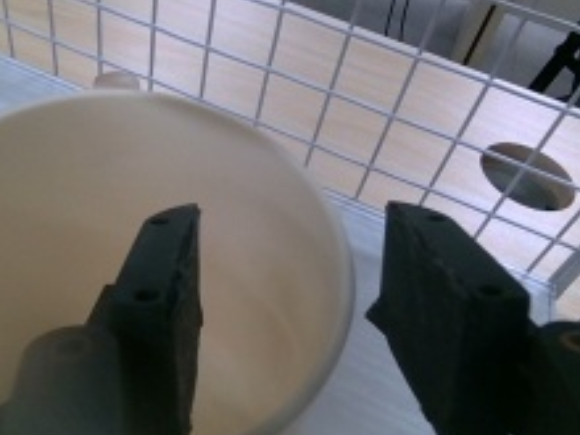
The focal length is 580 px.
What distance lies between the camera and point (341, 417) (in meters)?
0.181

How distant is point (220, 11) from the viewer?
1.164 ft

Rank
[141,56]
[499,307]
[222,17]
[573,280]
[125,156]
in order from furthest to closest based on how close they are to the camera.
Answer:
[222,17]
[141,56]
[573,280]
[125,156]
[499,307]

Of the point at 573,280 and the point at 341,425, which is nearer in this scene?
the point at 341,425

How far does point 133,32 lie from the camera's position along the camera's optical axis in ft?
1.044

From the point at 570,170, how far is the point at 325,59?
14.9 cm

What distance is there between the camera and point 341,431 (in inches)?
7.01

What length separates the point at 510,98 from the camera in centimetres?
35.4

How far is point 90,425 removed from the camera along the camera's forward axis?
5.2cm

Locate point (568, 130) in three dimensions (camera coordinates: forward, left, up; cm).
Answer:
(34.8, -16.1, 5.1)

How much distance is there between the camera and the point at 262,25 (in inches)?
13.91

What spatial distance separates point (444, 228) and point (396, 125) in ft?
0.758

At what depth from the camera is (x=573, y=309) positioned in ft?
0.797

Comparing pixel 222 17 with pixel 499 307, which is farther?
pixel 222 17

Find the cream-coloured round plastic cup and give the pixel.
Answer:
[43, 259]

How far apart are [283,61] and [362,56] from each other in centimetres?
5.5

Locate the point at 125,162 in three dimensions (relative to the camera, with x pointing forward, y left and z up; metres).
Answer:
(0.149, 0.044, 0.015)

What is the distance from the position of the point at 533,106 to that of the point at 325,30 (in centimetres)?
13.4
